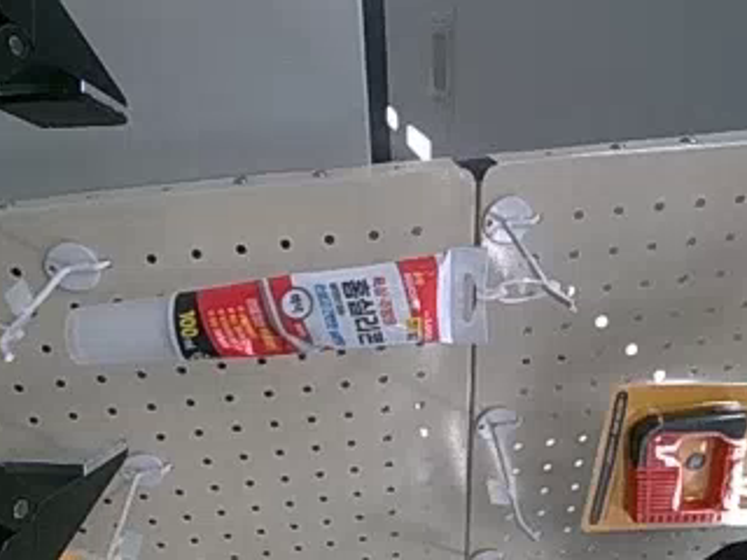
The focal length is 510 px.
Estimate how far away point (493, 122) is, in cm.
35.2
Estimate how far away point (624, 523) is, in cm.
35.7
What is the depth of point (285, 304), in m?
0.238
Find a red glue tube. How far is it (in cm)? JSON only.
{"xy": [402, 302], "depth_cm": 24.3}
